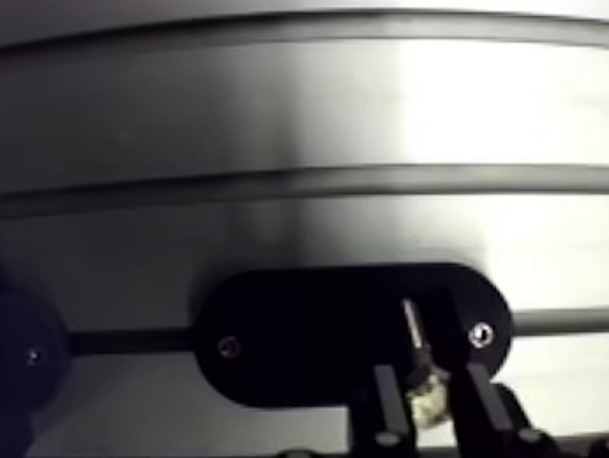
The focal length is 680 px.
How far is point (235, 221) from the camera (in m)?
0.21
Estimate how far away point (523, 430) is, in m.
0.14
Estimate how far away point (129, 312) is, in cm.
22.2
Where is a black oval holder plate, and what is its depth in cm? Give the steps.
Location: (299, 328)
Opposite edges: (193, 342), (512, 328)
Span in the image = √((512 - 193)² + (342 - 328)²) = 319 px
Physical span ≈ 10.3 cm
Depth = focal length · physical span / span in the image = 680 · 10.3 / 319 = 22.0 cm
